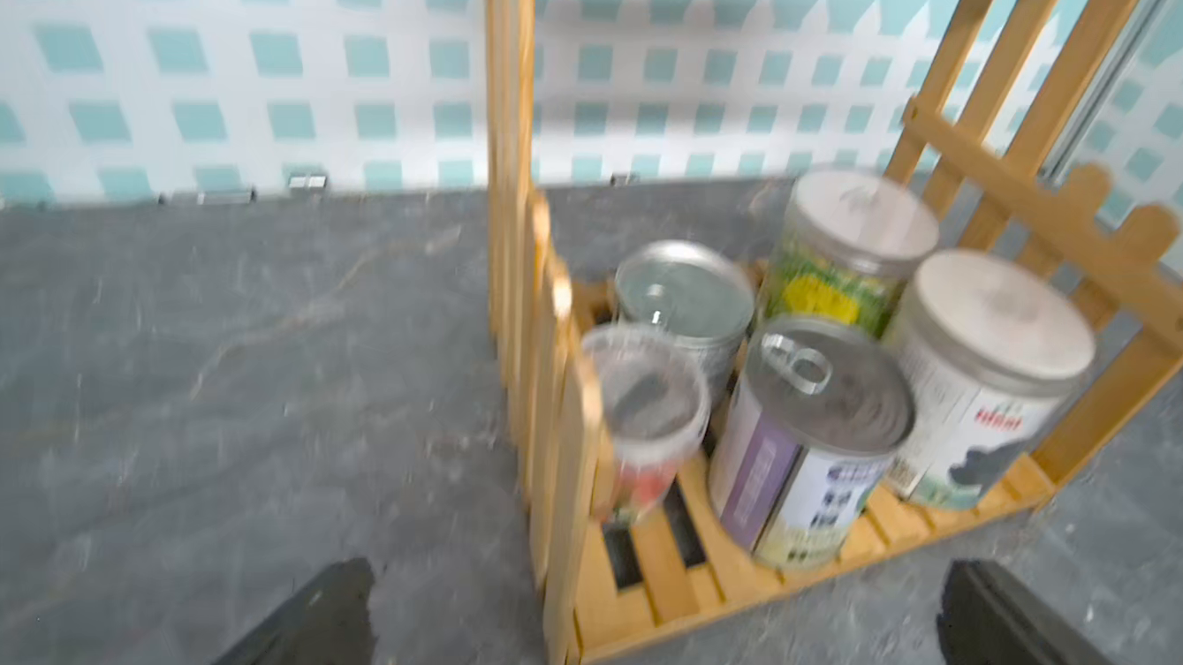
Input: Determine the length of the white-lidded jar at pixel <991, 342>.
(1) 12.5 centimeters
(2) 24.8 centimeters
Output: 1
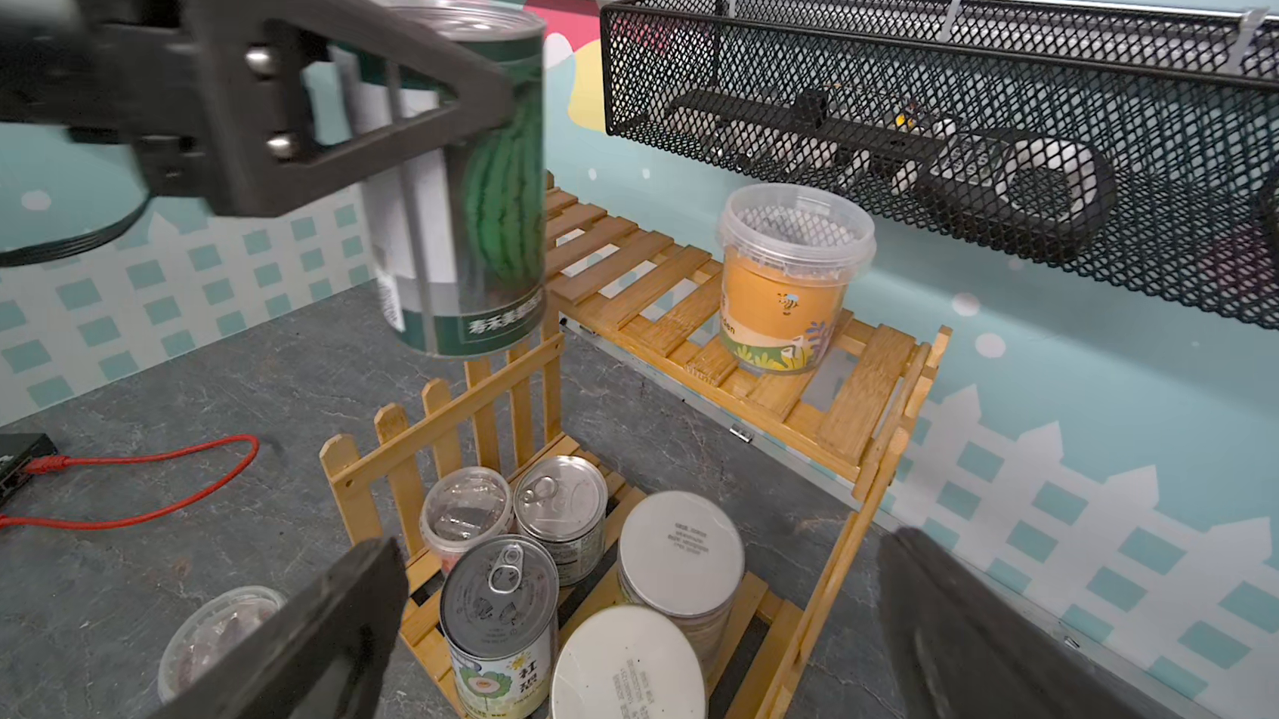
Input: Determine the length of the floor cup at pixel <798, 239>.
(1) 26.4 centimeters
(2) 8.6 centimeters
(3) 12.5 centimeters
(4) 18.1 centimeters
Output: 2
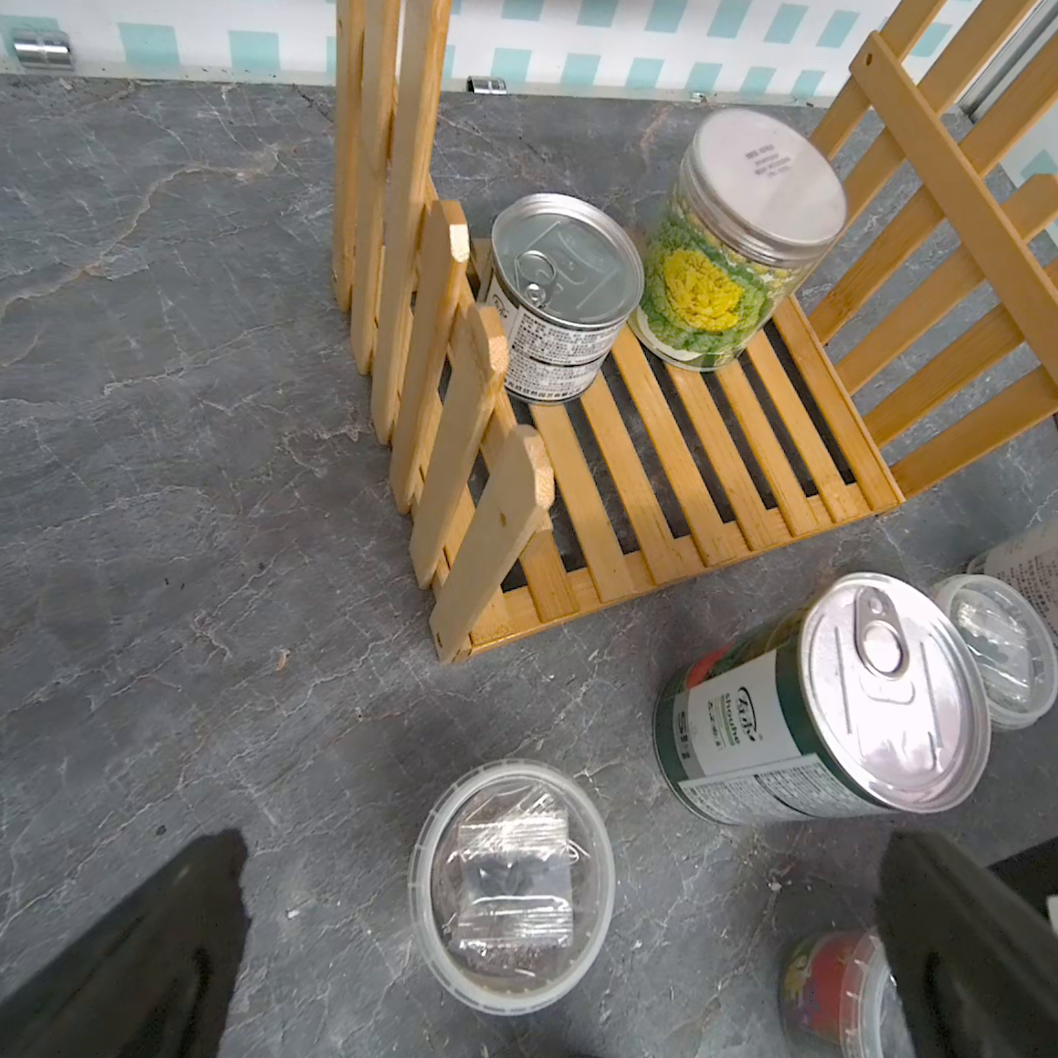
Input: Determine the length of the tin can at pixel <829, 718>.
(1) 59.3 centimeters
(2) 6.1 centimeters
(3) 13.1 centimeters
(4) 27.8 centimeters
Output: 3
